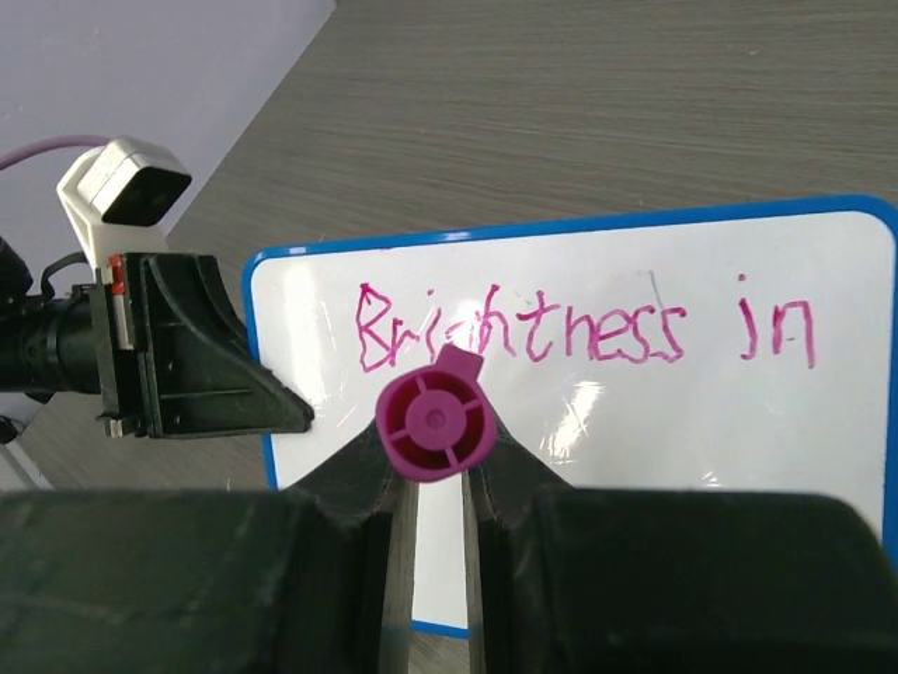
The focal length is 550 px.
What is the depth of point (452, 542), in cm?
28.3
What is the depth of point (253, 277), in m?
0.288
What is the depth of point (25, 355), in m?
0.289
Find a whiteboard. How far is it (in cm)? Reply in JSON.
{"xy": [706, 347], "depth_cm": 21.9}
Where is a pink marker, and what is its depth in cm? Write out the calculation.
Location: (435, 420)
Endpoints: (381, 435), (484, 397)
Apparent span = √((484 − 381)² + (435 − 397)²) = 110 px
Physical span ≈ 1.6 cm
Distance = focal length × physical span ÷ apparent span = 550 × 1.6 ÷ 110 = 8.0 cm
